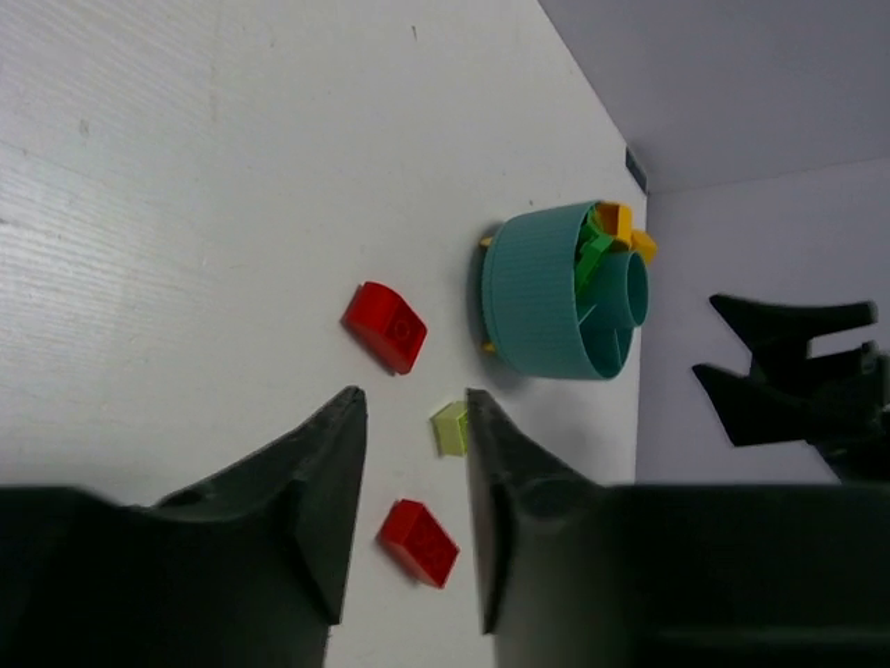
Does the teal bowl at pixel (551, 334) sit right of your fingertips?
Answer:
Yes
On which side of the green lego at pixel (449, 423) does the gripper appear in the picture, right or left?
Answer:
left
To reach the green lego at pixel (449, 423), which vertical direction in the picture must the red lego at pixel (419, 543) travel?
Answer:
up
